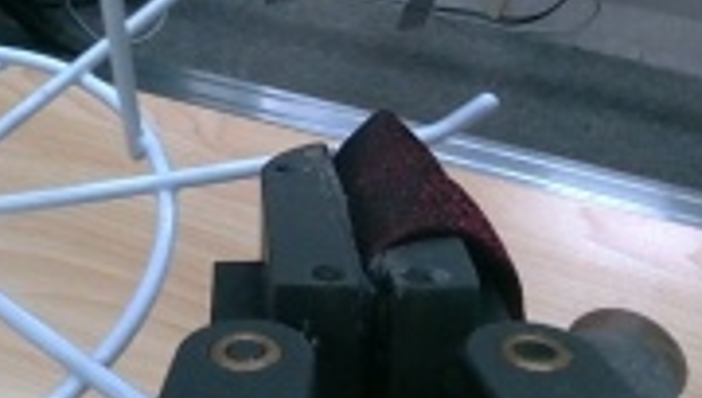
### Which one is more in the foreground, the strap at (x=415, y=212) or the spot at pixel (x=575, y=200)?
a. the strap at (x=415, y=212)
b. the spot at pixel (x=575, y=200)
a.

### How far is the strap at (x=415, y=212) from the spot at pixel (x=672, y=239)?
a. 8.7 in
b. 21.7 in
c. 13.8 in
c.

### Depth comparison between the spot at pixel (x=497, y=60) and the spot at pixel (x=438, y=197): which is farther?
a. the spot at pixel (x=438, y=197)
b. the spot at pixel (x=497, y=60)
b.

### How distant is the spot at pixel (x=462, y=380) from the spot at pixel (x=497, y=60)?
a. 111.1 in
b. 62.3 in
b.

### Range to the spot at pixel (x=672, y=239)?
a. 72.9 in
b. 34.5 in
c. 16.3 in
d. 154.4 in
c.

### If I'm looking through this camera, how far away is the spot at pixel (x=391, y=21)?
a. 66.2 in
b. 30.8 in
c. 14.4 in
a.

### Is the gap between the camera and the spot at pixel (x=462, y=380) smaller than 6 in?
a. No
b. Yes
b.

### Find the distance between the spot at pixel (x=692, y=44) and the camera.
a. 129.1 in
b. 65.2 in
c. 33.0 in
b.

